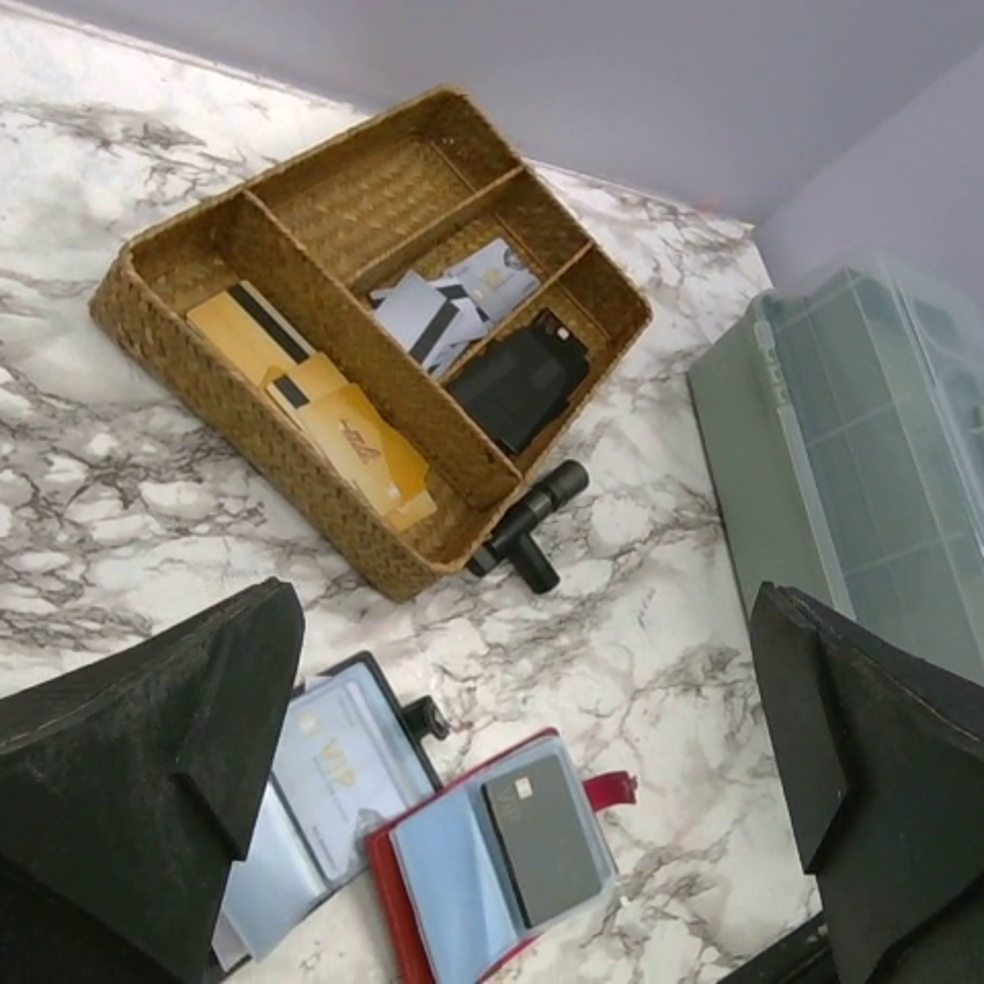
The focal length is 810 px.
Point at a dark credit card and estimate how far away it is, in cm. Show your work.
Pixel: (534, 808)
Edge pixels: (518, 768), (566, 912)
Apparent size = sqrt((566 - 518)**2 + (912 - 768)**2) = 152 px
True size ~ 8.7 cm
Distance = focal length * true size / apparent size = 810 * 8.7 / 152 = 46.4 cm
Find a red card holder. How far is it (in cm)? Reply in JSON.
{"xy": [616, 788], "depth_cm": 51.1}
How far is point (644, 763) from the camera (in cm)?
57.5
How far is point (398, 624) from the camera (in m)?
0.500
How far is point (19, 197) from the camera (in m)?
0.460
